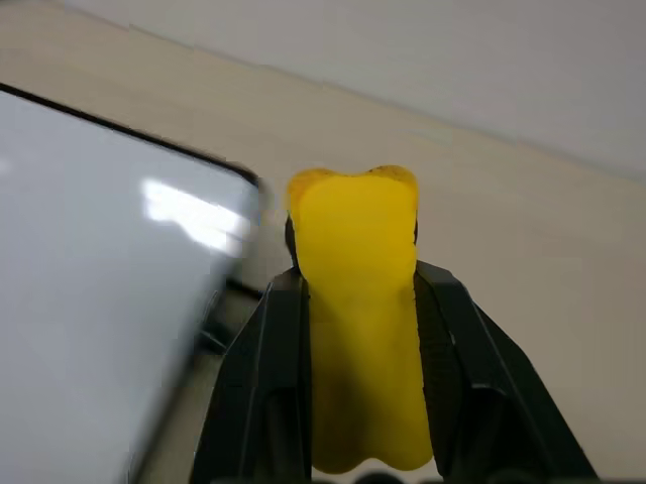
Q: In this image, which is closer: the spot at 403,240 or the spot at 302,439? Use a full sentence.
A: Of the spot at 403,240 and the spot at 302,439, the one in front from the camera's view is the spot at 302,439.
Q: Let me know how far beyond the spot at 450,359 the spot at 295,200 sits along the viewing direction. Use a full sentence.
A: Depth-wise, the spot at 295,200 exceeds the spot at 450,359 by 29 mm.
Q: Give me the depth of the spot at 362,340. Use a full sentence.
A: The spot at 362,340 has a depth from the camera of 89 mm.
Q: please estimate depth for the eraser at pixel 355,304
Use a full sentence.
A: Along the camera's viewing axis, the eraser at pixel 355,304 is 89 mm out.
Q: Looking at this photo, what's the depth of the spot at 270,337? Use a full sentence.
A: Relative to the camera, the spot at 270,337 sits at a depth of 70 mm.
Q: Let me know the depth of the spot at 361,242. Use a full sentence.
A: The spot at 361,242 has a depth from the camera of 91 mm.
